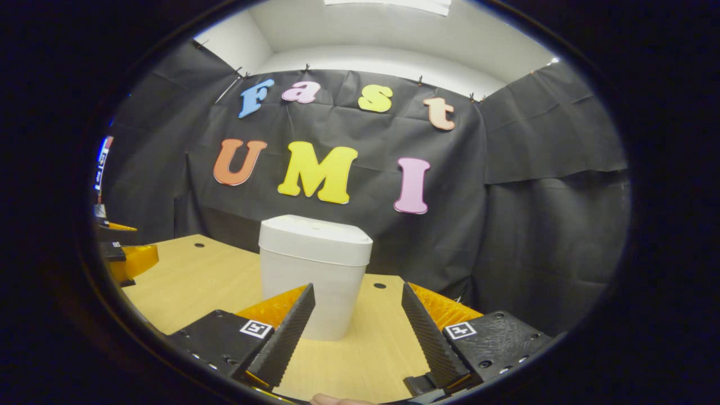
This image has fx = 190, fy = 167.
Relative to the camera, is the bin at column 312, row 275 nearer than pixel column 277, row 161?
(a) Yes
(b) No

a

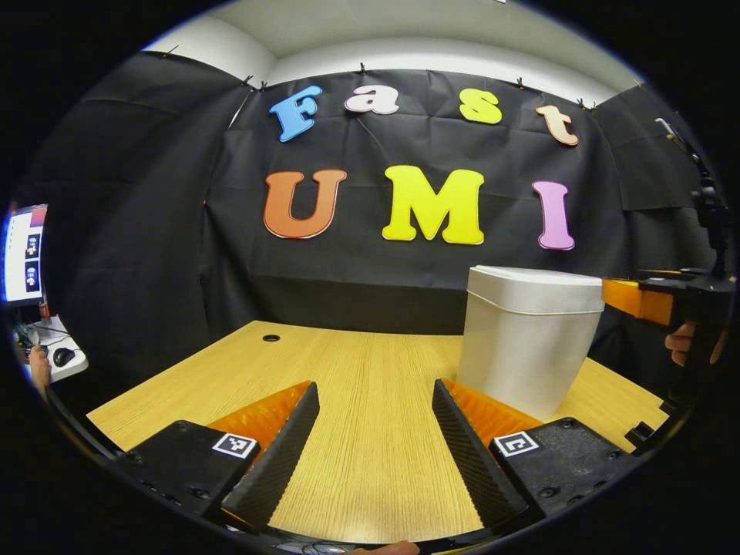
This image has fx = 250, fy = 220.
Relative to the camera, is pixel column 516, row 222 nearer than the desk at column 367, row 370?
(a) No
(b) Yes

a

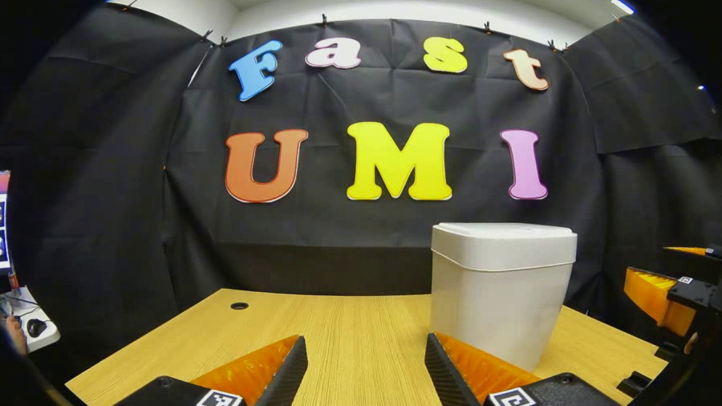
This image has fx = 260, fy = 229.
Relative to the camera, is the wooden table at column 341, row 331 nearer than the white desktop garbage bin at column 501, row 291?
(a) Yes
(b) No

b

